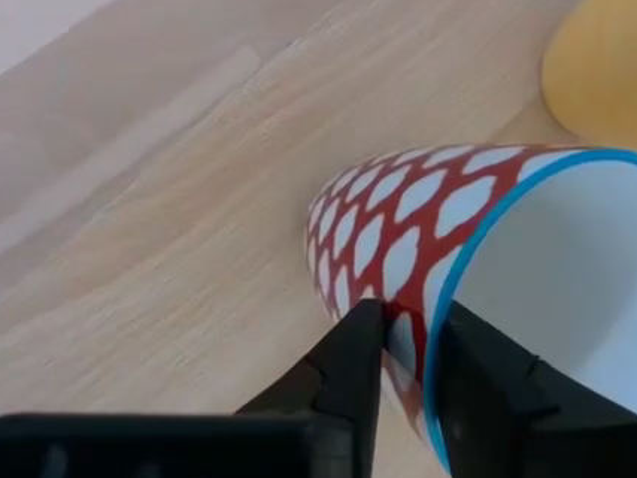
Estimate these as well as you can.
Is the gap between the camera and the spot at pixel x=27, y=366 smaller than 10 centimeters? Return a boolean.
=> false
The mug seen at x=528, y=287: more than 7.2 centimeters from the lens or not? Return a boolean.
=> true
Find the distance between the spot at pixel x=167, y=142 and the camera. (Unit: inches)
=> about 9.2 inches
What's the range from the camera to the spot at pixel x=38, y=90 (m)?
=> about 0.225 meters
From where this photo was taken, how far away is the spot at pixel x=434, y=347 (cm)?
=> about 9.0 centimeters
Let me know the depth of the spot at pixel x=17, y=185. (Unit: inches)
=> about 9.0 inches
